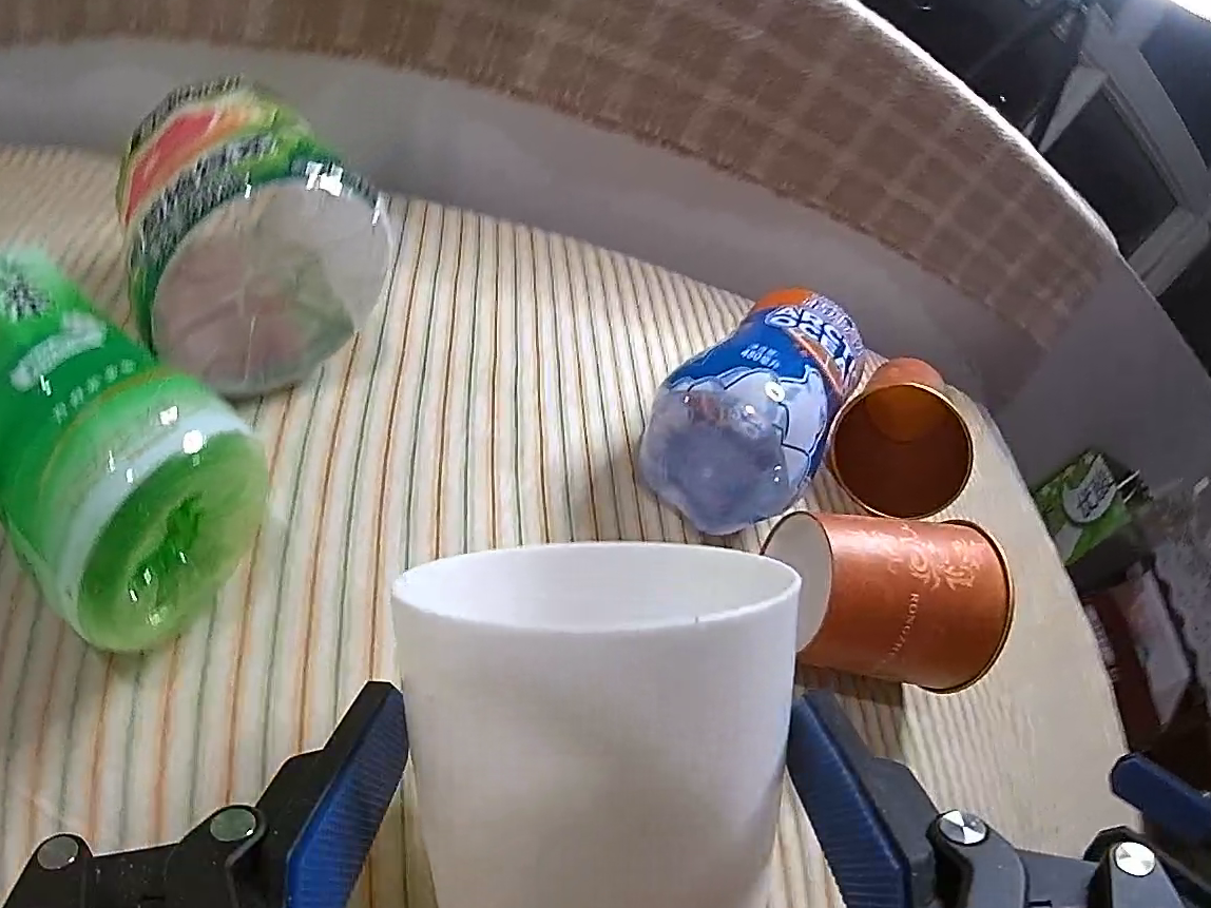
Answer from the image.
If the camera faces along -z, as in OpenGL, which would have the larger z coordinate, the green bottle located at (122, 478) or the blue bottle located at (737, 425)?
the green bottle
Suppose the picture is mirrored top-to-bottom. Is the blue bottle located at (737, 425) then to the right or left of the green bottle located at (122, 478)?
right
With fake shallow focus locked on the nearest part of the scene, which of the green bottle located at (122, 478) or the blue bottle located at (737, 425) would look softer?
the blue bottle
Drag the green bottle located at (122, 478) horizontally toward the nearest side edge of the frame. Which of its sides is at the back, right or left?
right
